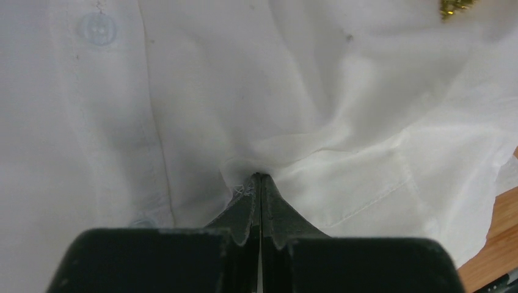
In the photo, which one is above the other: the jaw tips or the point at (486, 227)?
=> In the photo, the jaw tips are above the point at (486, 227).
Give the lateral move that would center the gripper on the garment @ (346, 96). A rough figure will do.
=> Just about 5 centimeters right.
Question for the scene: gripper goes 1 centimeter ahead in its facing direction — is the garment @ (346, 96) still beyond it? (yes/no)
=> yes
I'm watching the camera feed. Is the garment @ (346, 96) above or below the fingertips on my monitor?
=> The garment @ (346, 96) appears above the fingertips in the frame.
